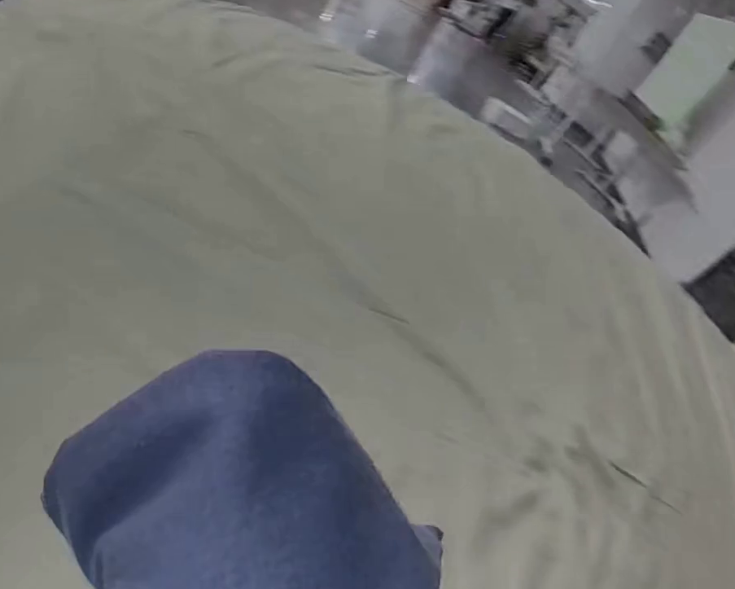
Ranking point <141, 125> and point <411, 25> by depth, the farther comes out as point <411, 25>.
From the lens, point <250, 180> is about 417 mm away.
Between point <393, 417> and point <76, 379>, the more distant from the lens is point <393, 417>.
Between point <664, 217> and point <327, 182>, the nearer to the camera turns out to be point <327, 182>.
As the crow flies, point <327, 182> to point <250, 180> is 87 mm.
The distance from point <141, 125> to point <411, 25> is 5294 mm.
